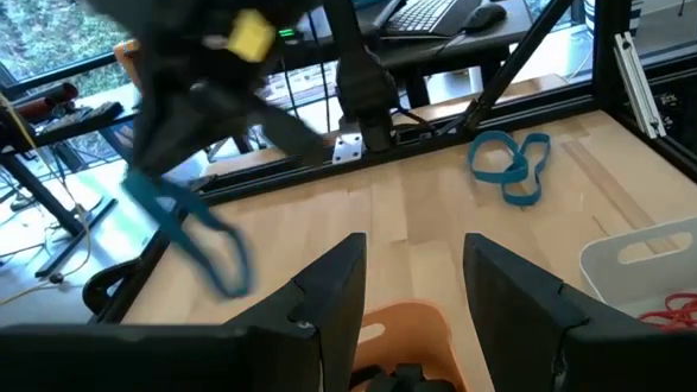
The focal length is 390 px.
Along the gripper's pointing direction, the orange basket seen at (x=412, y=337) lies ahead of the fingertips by 148 mm.
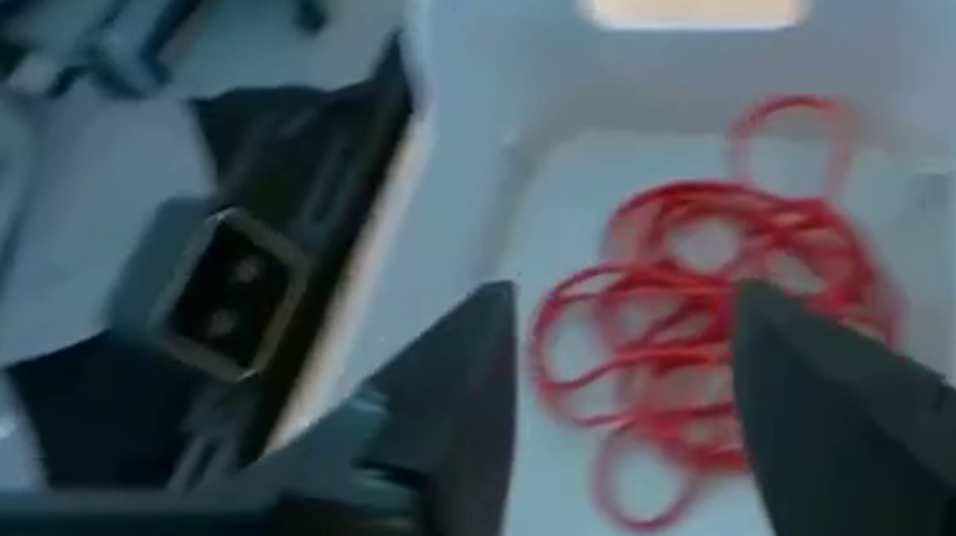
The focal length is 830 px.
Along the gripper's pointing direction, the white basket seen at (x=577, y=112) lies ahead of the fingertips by 162 mm.
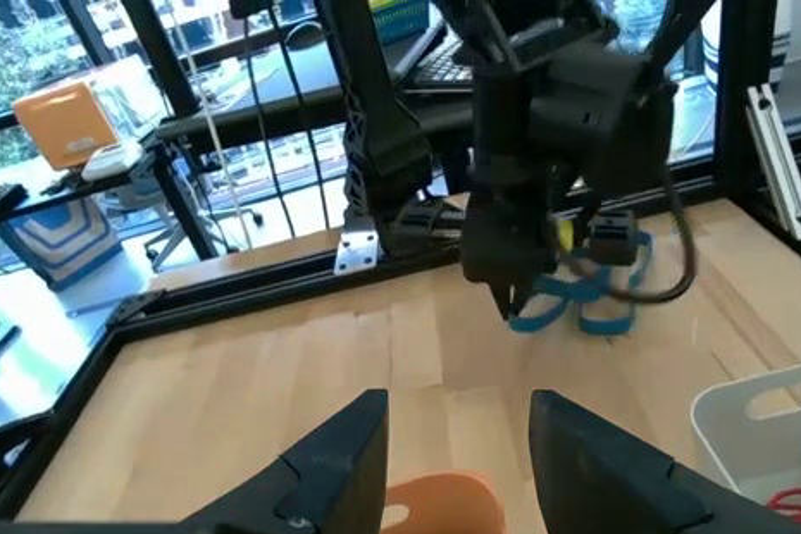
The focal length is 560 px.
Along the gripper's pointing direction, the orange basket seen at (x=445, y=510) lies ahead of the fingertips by 151 mm.
